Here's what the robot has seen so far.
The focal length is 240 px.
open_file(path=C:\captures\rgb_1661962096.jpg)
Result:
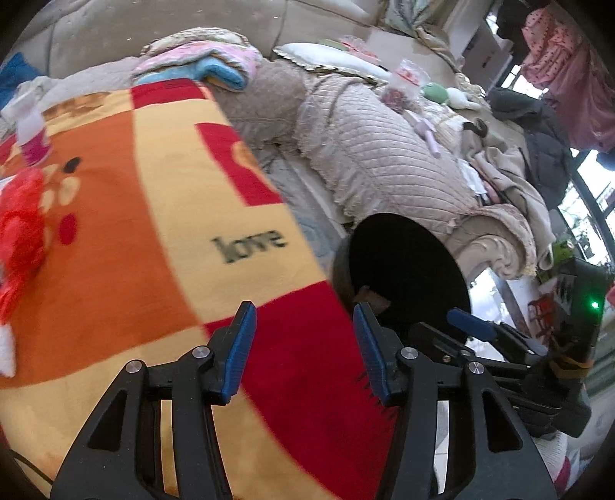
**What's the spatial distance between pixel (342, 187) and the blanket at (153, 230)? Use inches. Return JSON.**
{"result_in": 32.6}

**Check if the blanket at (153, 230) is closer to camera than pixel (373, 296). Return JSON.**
{"result": true}

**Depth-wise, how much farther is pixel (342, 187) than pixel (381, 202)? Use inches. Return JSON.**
{"result_in": 6.2}

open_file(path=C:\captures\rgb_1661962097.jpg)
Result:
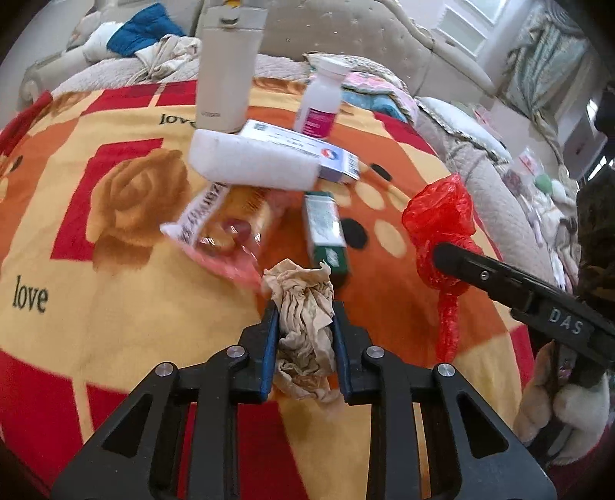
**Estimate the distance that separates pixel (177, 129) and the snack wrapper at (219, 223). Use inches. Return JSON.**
{"result_in": 7.0}

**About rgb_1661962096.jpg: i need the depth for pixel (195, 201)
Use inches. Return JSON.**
{"result_in": 7.3}

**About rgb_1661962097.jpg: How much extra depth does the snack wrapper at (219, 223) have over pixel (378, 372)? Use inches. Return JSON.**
{"result_in": 2.5}

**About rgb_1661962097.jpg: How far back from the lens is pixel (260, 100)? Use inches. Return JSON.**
{"result_in": 12.0}

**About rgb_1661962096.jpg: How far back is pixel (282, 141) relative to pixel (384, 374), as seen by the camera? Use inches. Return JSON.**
{"result_in": 40.5}

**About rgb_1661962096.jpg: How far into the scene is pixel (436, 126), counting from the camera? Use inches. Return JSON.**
{"result_in": 32.6}

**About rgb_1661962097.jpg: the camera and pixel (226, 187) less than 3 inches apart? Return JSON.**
{"result": false}

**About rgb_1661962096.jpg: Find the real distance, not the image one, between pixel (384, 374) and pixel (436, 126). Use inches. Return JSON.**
{"result_in": 44.0}

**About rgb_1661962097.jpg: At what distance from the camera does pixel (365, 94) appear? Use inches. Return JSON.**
{"result_in": 29.6}

